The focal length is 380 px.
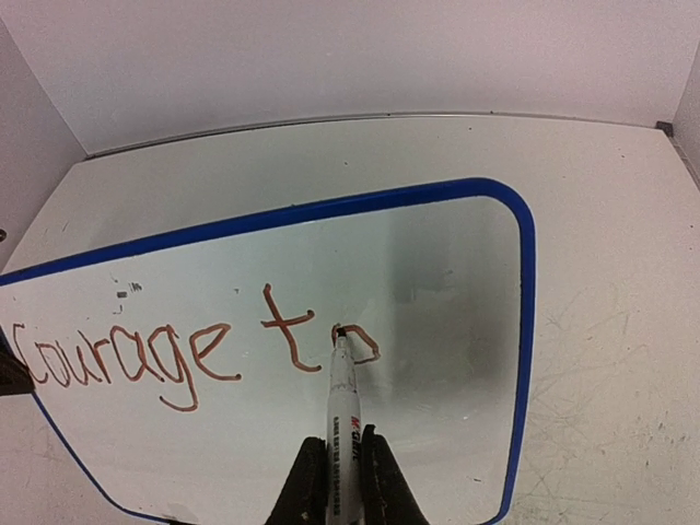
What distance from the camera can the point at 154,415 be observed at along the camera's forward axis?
17.3 cm

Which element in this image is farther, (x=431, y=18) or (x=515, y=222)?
(x=431, y=18)

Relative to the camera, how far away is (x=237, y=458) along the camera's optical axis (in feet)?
0.58

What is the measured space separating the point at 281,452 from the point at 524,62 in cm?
52.9

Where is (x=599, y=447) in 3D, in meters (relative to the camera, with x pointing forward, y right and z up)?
(0.215, 0.195, -0.139)

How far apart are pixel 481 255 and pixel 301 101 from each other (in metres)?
0.52

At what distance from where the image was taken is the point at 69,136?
67.8cm

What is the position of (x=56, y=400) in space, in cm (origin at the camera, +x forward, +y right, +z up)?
(18.4, -18.3, -8.8)

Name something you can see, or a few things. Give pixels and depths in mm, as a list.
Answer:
- white marker [342,421]: 98 mm

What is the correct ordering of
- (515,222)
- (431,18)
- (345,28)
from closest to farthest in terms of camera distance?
1. (515,222)
2. (431,18)
3. (345,28)

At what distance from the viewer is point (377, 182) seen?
42.6cm

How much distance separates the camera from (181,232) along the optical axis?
0.13 meters

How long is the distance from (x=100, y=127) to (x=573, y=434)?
915 millimetres

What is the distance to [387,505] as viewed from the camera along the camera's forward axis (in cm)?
6.1

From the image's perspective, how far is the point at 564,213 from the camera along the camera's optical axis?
347 mm

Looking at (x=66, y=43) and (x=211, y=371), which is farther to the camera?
(x=66, y=43)

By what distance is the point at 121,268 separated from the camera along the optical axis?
0.14 metres

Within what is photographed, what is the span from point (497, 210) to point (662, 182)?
42.6 centimetres
